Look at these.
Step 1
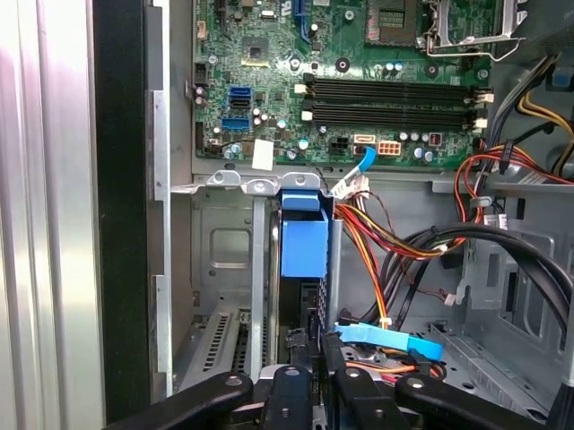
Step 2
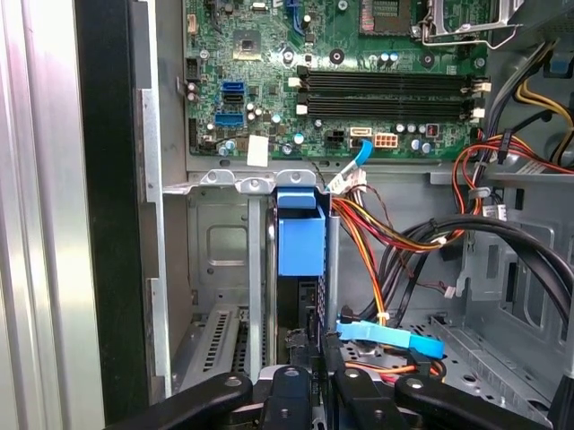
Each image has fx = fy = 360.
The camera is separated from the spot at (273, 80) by 28.6 centimetres.
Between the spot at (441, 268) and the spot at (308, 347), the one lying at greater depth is the spot at (441, 268).
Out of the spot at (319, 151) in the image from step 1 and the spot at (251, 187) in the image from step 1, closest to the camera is the spot at (251, 187) in the image from step 1.
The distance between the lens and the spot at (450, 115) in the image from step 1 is 29.7 centimetres.
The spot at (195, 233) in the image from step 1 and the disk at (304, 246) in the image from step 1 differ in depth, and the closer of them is the disk at (304, 246) in the image from step 1.
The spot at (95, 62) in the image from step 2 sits 13.1 centimetres from the camera.
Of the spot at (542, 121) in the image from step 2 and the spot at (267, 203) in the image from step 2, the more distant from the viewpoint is the spot at (542, 121) in the image from step 2.
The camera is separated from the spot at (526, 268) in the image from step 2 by 31.1 centimetres.
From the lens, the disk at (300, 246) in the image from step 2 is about 16.2 centimetres away.
